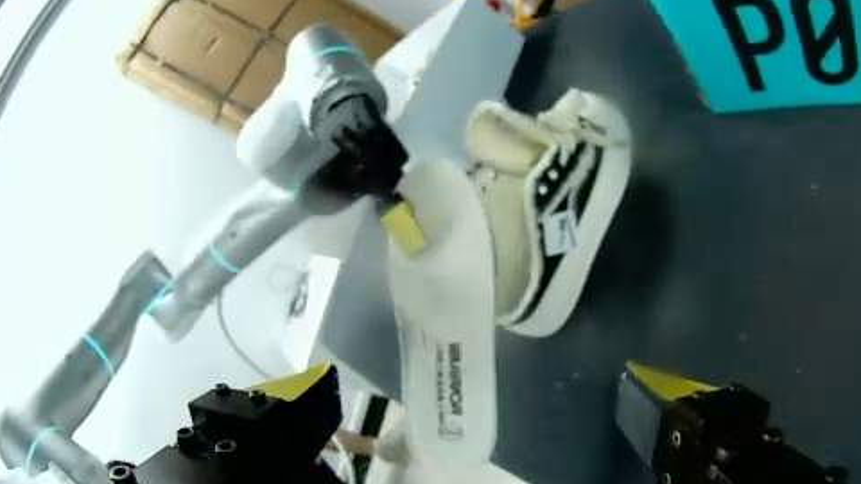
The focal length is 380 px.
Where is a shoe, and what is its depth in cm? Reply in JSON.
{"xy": [549, 172], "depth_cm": 30.4}
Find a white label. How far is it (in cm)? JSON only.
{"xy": [558, 226], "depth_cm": 31.8}
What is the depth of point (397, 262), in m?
0.286
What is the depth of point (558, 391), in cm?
31.2
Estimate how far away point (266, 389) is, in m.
0.076
